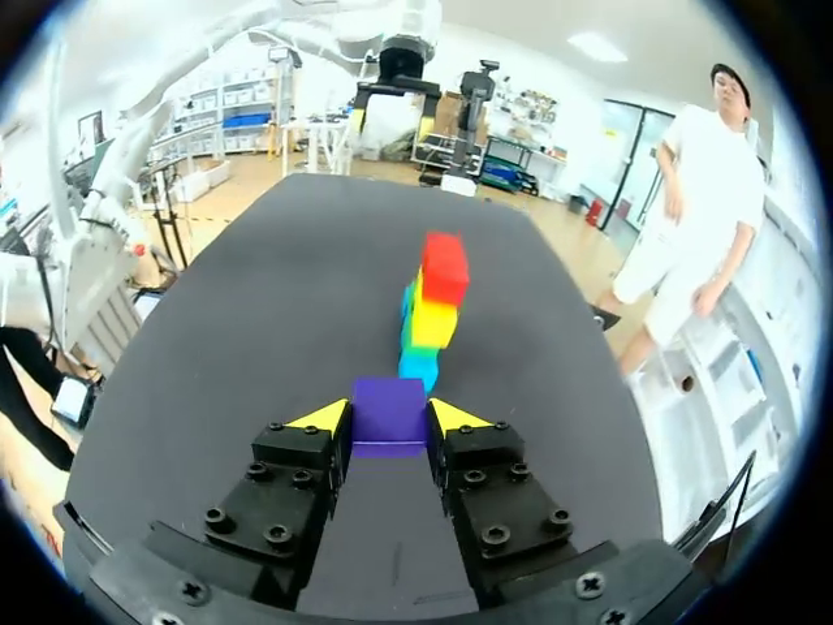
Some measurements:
Question: If a person carried the purple cube at (388, 404) to the red cube at (444, 259), would they be moving it farther from the camera or closer to the camera?
Answer: farther

Question: Along the camera's depth axis, is the yellow cube at (432, 322) farther or closer than the purple cube at (388, 404)?
Answer: farther

Question: Tell me whether the purple cube at (388, 404) needs to go down or up in the image to reach the red cube at (444, 259).
Answer: up

